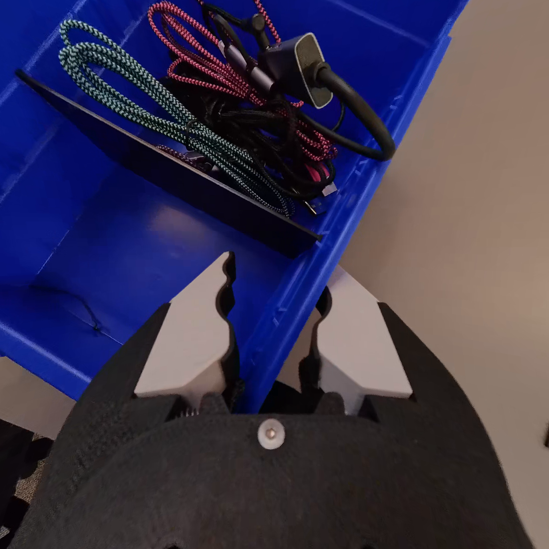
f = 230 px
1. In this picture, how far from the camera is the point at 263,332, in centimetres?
13.4 cm
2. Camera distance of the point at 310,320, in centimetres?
18.9 cm
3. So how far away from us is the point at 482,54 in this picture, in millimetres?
226 mm
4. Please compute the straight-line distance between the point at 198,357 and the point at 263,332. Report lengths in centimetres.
6.7 cm
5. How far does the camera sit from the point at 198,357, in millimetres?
70 mm
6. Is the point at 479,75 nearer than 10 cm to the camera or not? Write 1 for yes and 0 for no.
0
